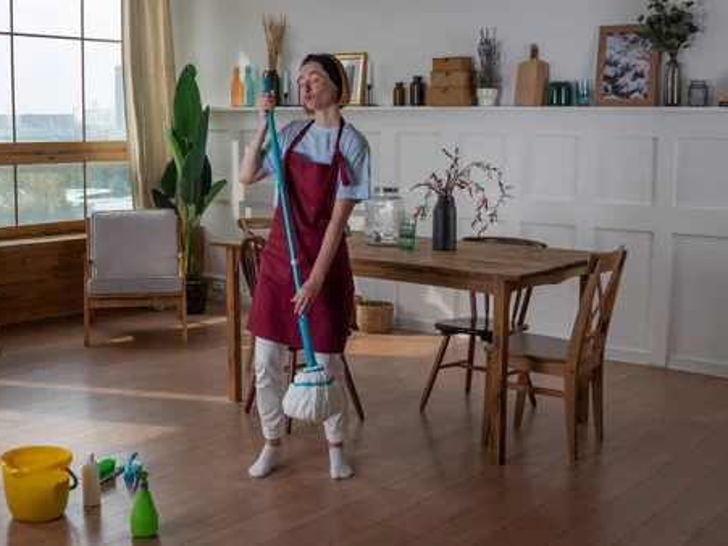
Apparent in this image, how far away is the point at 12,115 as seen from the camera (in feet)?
23.3

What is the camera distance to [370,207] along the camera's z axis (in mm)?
5078

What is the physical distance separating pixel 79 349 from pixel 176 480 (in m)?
2.48

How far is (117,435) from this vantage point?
4.68m

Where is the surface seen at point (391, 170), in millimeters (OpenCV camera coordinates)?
(172, -644, 7063)

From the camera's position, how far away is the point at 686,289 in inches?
235

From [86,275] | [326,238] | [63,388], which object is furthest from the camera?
[86,275]

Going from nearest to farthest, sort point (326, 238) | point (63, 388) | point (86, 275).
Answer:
1. point (326, 238)
2. point (63, 388)
3. point (86, 275)

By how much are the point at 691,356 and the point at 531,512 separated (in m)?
2.48

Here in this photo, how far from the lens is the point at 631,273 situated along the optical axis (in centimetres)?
614

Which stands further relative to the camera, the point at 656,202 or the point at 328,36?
the point at 328,36

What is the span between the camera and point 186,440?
4616 mm

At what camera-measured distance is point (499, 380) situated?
4.30 m

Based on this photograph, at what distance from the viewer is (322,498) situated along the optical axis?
13.0 feet

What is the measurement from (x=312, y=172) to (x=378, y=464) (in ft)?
3.85

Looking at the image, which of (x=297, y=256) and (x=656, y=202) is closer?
(x=297, y=256)

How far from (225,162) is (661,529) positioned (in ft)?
16.2

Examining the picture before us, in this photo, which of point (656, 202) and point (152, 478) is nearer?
point (152, 478)

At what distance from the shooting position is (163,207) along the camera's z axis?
7.51m

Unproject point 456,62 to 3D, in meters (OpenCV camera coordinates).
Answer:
(0.54, -1.24, 6.61)

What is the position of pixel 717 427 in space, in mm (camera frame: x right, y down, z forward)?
(1552, 677, 4941)

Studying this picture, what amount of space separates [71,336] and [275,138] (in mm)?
3198

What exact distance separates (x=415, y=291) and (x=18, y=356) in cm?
242
